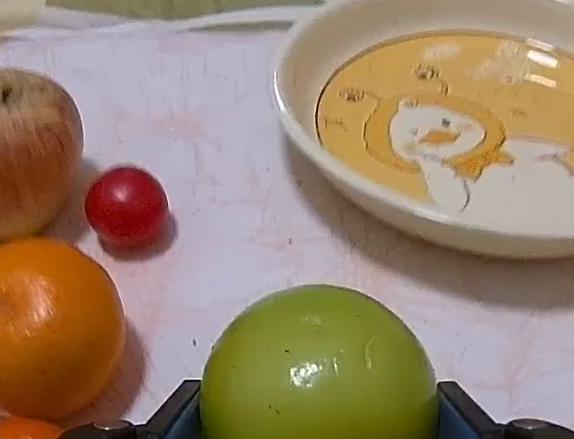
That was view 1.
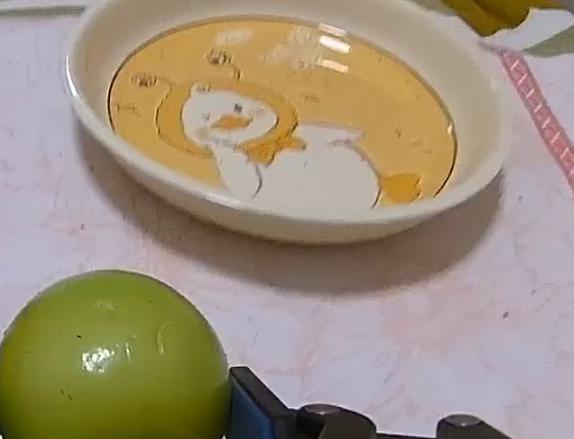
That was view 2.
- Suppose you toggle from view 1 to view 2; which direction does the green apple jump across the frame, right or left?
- Left
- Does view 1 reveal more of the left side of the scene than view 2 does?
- Yes
